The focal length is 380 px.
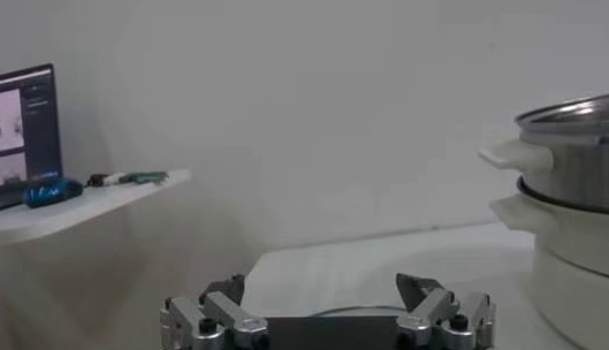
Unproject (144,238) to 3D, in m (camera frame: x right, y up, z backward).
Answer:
(-0.374, -0.149, -0.872)

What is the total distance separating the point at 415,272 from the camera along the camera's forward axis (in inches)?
23.05

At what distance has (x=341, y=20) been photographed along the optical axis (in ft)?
2.396

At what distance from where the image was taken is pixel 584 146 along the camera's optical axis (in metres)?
0.298

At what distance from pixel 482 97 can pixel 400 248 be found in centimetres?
31.8

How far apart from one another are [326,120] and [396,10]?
0.777 ft

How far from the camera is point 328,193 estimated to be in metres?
0.785

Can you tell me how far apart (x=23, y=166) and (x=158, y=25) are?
391mm

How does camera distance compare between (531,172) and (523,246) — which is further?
(523,246)

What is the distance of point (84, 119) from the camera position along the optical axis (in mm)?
856

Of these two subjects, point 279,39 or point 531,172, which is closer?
point 531,172

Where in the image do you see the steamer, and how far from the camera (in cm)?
(608, 208), 29.2 cm

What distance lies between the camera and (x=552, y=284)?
36.8cm

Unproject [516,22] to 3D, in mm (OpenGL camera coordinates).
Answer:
(372, 267, -674)

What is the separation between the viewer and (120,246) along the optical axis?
0.886 m

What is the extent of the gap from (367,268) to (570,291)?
324mm

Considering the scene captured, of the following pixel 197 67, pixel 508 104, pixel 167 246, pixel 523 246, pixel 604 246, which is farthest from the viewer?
pixel 167 246

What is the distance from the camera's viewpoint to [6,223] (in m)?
0.426
